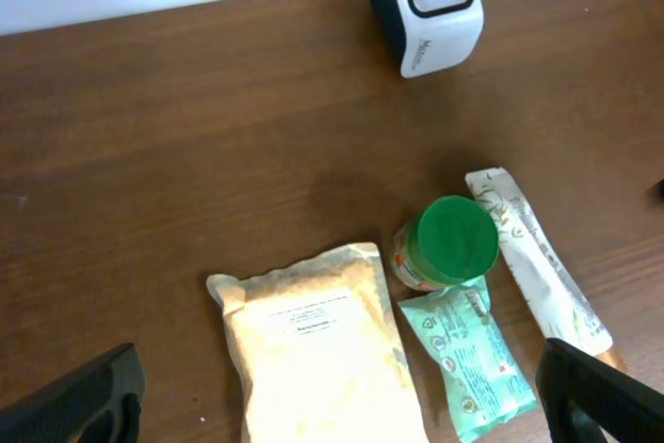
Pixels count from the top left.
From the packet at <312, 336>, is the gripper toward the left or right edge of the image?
right

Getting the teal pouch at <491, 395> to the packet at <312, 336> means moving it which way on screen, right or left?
left

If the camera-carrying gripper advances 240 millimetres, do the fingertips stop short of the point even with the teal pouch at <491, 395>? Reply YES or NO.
NO

